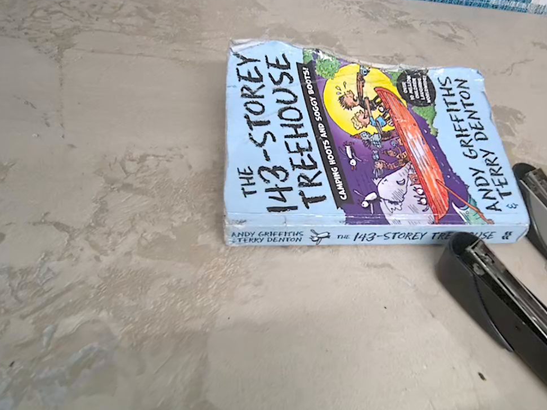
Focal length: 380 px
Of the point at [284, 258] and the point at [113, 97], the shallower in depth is the point at [284, 258].
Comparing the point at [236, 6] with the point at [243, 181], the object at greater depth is the point at [236, 6].
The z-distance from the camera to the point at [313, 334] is 20 centimetres.
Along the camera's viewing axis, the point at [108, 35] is 33 centimetres out.
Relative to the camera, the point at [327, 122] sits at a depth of 25 centimetres.
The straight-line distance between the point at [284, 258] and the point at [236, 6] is 25 centimetres.
